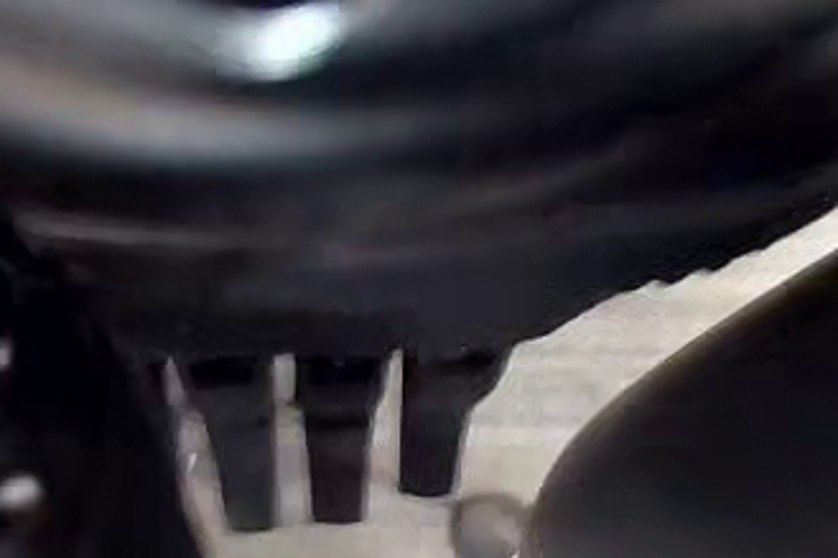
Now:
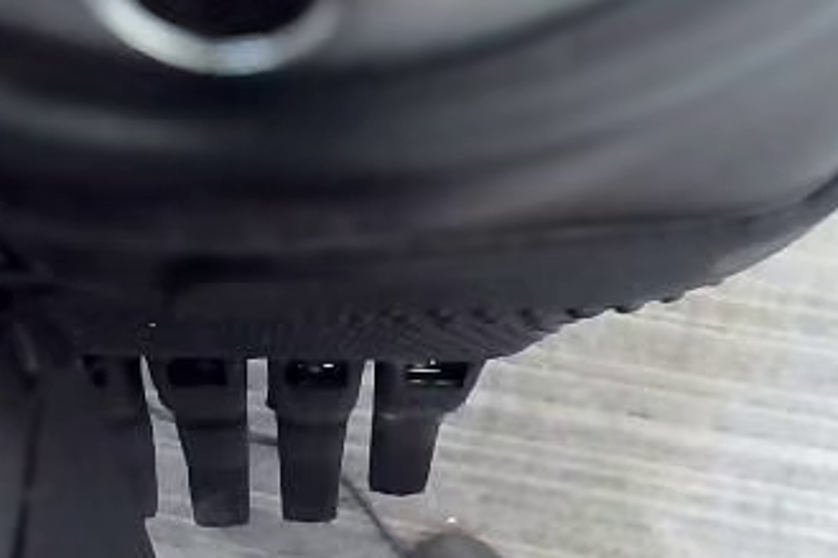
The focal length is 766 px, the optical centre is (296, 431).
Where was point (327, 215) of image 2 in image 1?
on the gripper
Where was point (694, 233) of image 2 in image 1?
on the gripper
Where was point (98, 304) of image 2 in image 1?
on the gripper
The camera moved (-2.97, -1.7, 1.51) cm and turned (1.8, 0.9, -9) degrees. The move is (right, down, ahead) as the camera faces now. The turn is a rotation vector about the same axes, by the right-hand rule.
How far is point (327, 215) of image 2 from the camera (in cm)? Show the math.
In image 1: it moves with the camera, so can't triangulate
Depth ≈ 6.2 cm
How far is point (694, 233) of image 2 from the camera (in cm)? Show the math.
In image 1: it moves with the camera, so can't triangulate
Depth ≈ 7.3 cm
